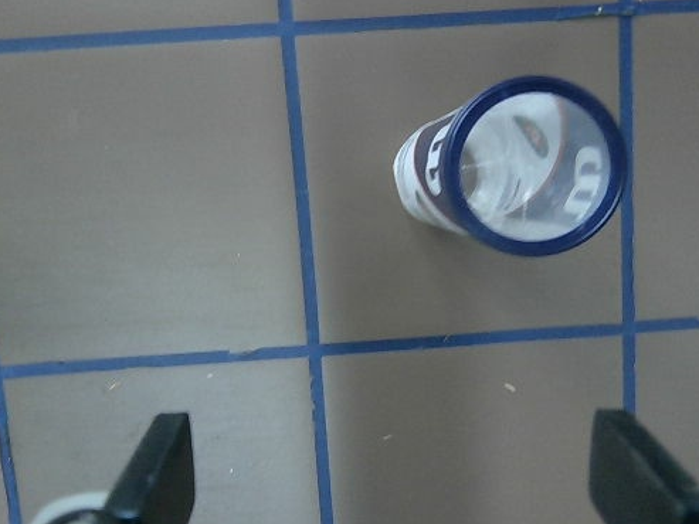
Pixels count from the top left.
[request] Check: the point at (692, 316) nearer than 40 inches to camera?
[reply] yes
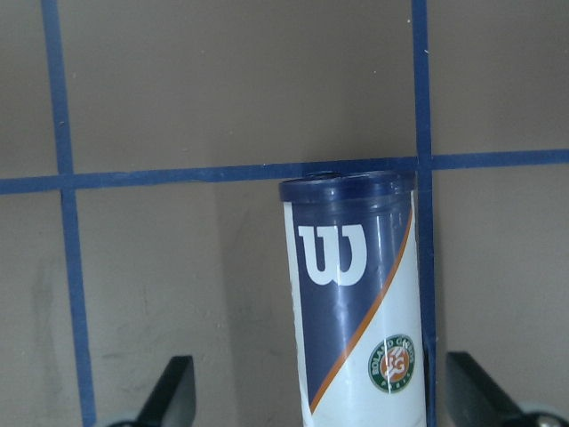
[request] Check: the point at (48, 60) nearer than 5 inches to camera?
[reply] no
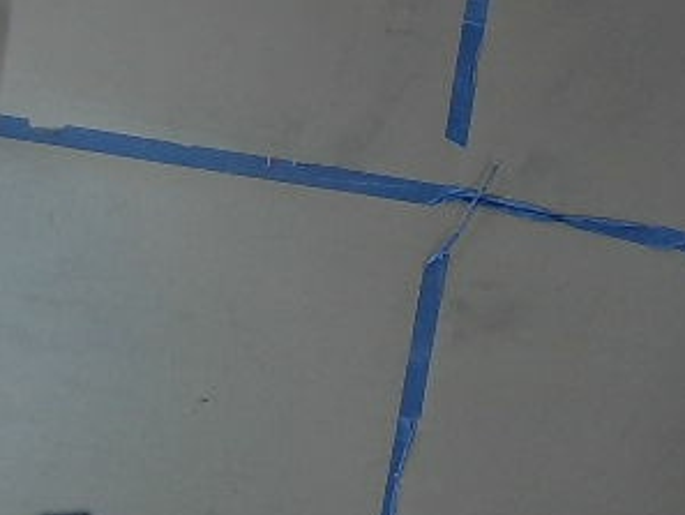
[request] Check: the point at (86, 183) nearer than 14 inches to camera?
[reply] no
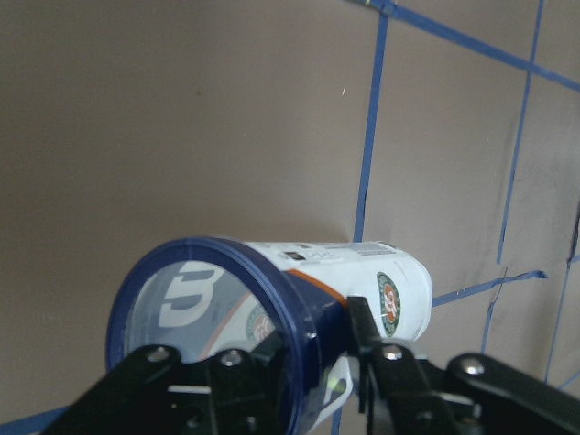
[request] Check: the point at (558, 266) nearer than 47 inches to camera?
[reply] yes
